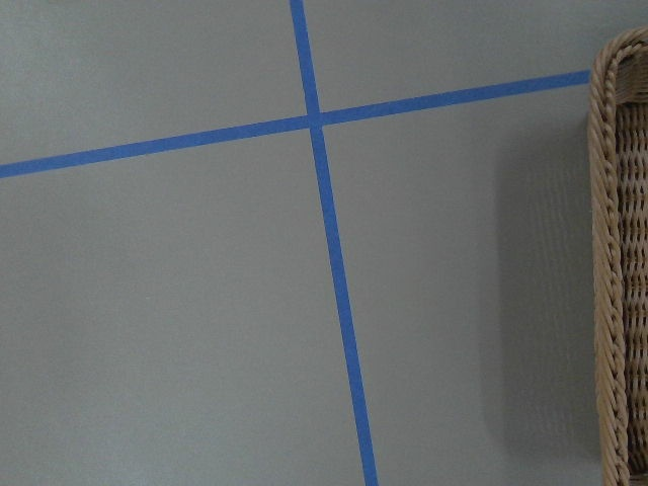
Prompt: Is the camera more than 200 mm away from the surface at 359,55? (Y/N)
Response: Y

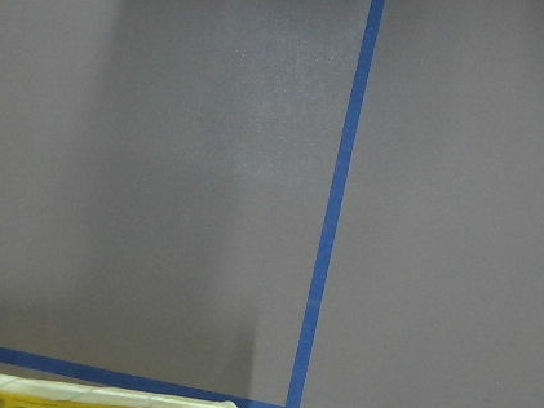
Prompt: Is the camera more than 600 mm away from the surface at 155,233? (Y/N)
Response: N

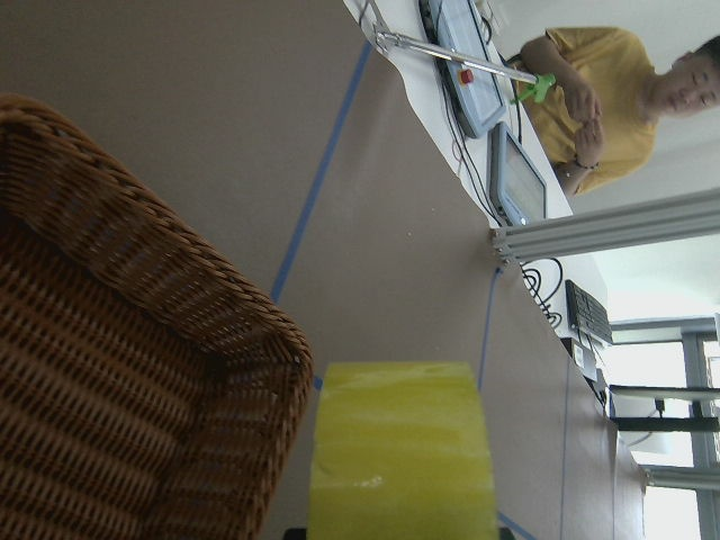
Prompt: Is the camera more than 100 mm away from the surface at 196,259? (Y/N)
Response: Y

